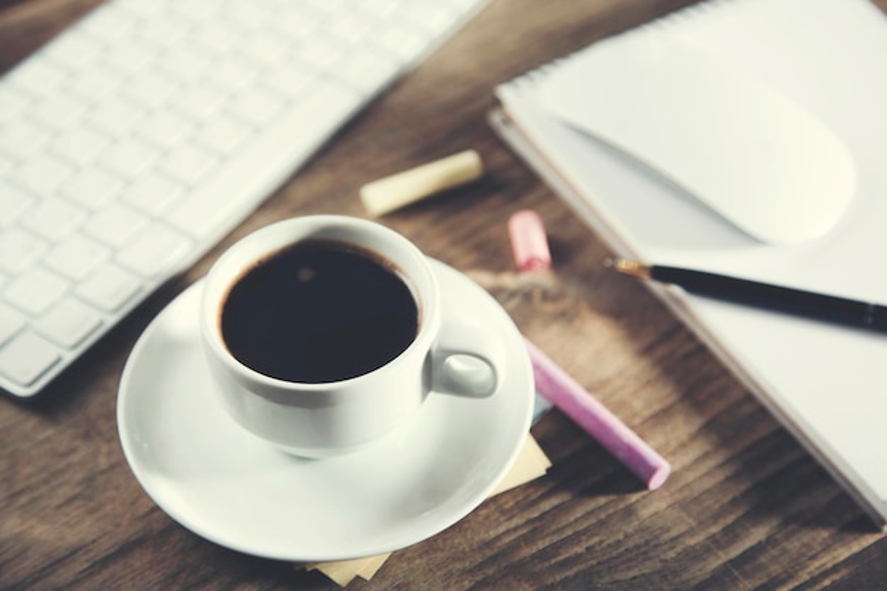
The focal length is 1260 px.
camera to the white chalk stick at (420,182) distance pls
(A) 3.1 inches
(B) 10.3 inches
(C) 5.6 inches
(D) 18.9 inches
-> (D) 18.9 inches
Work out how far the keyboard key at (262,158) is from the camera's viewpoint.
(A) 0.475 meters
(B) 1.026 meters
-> (A) 0.475 meters
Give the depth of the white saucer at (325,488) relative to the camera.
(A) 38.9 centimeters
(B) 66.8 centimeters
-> (A) 38.9 centimeters
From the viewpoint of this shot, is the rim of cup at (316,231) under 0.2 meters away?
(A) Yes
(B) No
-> (B) No
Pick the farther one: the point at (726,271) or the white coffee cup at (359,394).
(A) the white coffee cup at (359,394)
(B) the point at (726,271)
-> (B) the point at (726,271)
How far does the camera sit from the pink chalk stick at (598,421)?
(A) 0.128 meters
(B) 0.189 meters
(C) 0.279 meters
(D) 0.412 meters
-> (D) 0.412 meters
